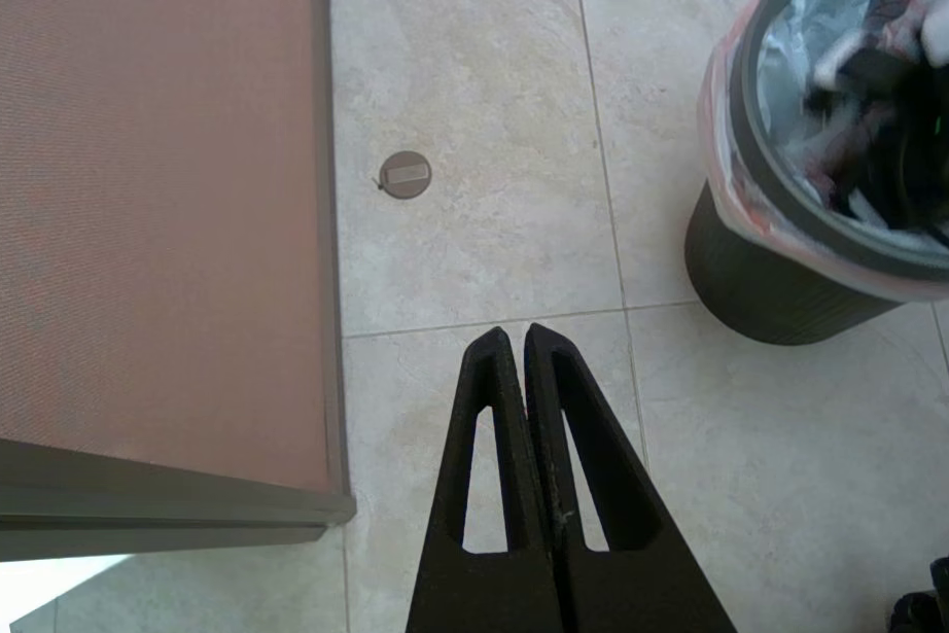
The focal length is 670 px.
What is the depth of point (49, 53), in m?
0.277
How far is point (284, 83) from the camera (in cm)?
62.2
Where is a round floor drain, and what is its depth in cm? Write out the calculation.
Location: (406, 171)
Edges: (380, 175), (430, 175)
Size in the image = 430 − 380 = 50 px
Actual size ≈ 5.8 cm
Distance = focal length × actual size / size in the image = 670 × 5.8 / 50 = 77.7 cm
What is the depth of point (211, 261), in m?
0.423
